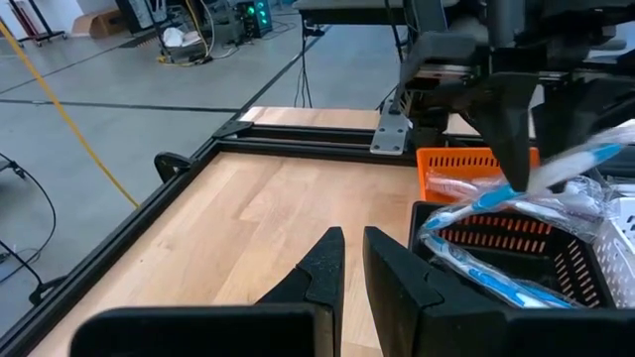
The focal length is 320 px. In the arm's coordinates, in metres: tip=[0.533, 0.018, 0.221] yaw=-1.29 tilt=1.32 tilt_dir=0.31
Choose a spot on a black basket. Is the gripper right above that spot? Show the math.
Black basket: at (543, 257)
Spot straight below the gripper: below the picture
Offset right in the picture ≈ 0.200 m
Offset up in the picture ≈ 0.147 m
Picture right, in the arm's axes = (cos(yaw), sin(yaw)) = (cos(-1.29), sin(-1.29)) = (0.277, -0.961)
Picture up, in the arm's axes = (-sin(yaw), cos(yaw)) = (0.961, 0.277)
Move = offset right × picture right + offset up × picture up = 0.200 × (0.277, -0.961) + 0.147 × (0.961, 0.277) = (0.197, -0.151) m
New position = tip + move = (0.533, 0.018) + (0.197, -0.151) = (0.730, -0.133) m
Length of the move = √(0.197² + (-0.151)²) = 0.248 m
Lined up (within 0.02 m)? 0.248 ≥ 0.02, so no
